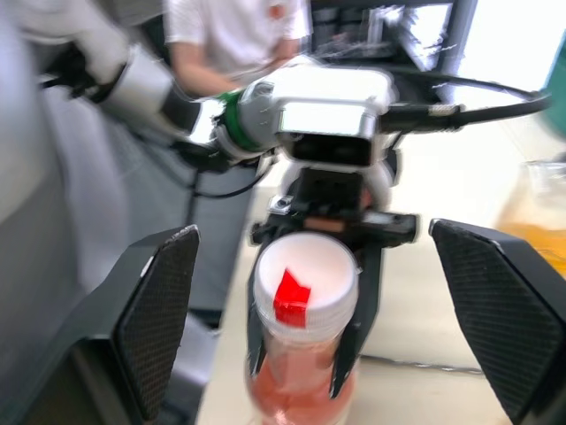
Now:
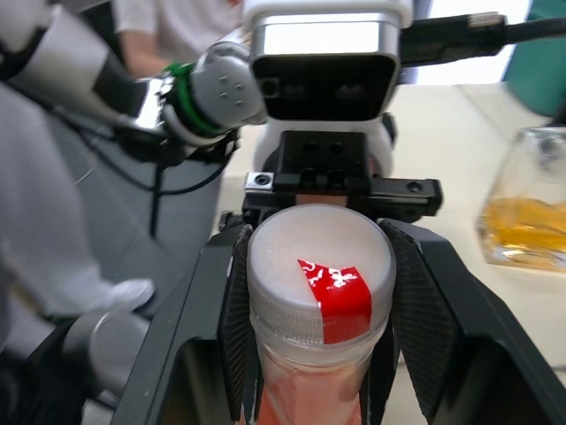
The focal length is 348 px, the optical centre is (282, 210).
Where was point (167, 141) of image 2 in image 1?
[216, 154]
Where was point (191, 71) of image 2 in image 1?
[239, 99]
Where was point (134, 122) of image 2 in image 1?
[189, 137]
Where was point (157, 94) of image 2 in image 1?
[212, 116]
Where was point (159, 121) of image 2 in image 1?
[211, 138]
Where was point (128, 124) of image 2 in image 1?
[184, 138]
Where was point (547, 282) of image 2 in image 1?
hidden
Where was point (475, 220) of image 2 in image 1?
hidden
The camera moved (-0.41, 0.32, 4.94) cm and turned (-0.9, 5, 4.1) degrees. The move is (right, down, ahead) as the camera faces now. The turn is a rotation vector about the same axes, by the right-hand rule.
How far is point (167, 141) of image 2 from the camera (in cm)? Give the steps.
Same point in image 1: (216, 154)
Lens distortion: small
Without the rotation = (216, 154) rotated by (0.9, -5, -4.1) degrees = (180, 153)
Disparity in x = 180 - 167 = 13 px
Pixels from centre = 180 - 282 = -102 px
Depth = (focal length * move right - pixels from centre * move ahead) / disparity = (348 * (-0.41) - (-102) * 4.94) / 13 = (-142.68 - (-503.88)) / 13 = 361.2 / 13 = 27.8 cm
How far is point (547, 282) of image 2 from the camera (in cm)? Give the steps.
Same point in image 1: hidden, so can't triangulate
Estimated depth: about 30.0 cm
